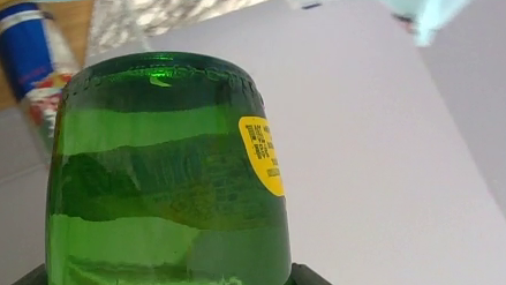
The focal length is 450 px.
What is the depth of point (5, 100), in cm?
44.7
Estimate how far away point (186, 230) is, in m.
0.102
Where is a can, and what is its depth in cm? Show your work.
Location: (36, 49)
Edge pixels: (9, 87), (73, 55)
Size in pixels = sqrt((73 - 9)^2 + (87 - 55)^2) = 72 px
Real size ≈ 5.1 cm
Distance from the camera = focal length * real size / size in pixels = 450 * 5.1 / 72 = 31.9 cm
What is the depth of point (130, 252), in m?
0.101
